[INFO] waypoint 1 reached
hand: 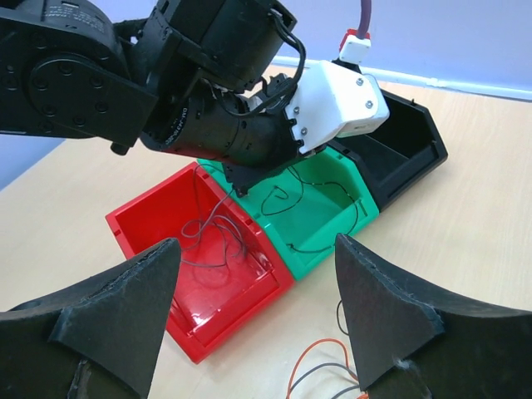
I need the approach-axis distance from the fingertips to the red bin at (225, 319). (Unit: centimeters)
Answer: About 2.8 cm
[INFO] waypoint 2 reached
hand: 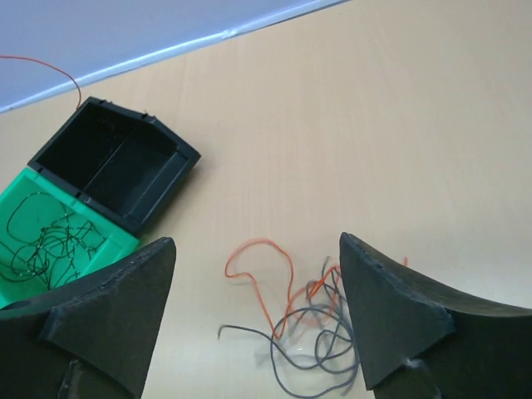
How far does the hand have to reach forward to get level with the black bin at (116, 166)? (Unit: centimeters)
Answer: About 25.7 cm
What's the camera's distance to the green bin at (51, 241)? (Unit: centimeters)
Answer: About 42.4 cm
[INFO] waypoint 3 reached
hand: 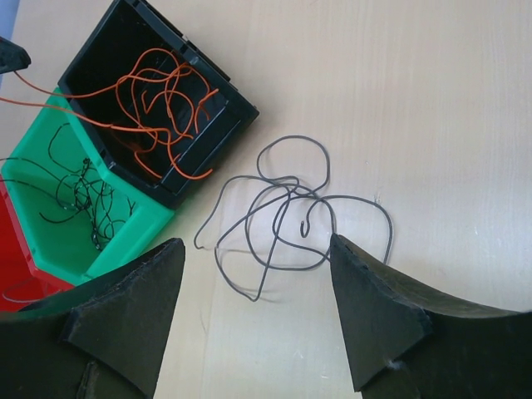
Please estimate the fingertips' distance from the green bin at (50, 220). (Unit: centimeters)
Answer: About 29.2 cm
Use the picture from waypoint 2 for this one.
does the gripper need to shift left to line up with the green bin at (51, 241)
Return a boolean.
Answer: True
